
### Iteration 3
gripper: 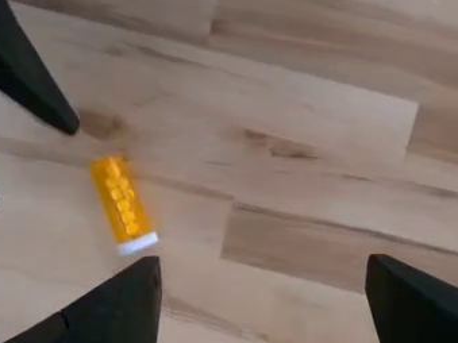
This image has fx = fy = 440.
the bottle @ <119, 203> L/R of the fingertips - left

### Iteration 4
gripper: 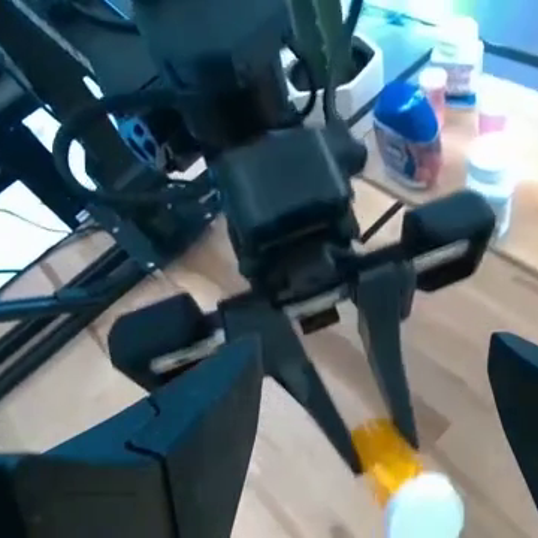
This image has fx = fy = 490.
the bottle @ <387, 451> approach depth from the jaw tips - 5.3 cm
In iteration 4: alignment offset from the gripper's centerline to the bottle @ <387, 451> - right 0.9 cm / down 7.4 cm
